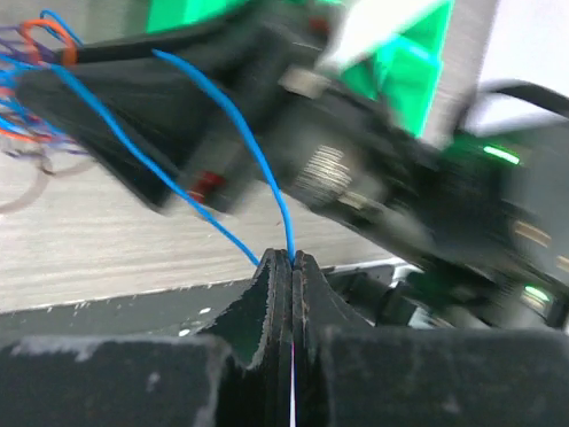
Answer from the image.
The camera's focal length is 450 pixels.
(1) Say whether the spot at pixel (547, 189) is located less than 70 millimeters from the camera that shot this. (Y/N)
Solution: N.
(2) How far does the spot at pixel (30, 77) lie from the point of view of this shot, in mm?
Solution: 185 millimeters.
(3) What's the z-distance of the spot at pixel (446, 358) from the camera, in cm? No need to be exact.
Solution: 3 centimeters.
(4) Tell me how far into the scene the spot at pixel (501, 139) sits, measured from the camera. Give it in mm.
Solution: 151 millimeters.
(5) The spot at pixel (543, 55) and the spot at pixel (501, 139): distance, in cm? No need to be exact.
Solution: 77 centimeters.
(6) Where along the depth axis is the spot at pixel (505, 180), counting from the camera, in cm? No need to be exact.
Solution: 15 centimeters.
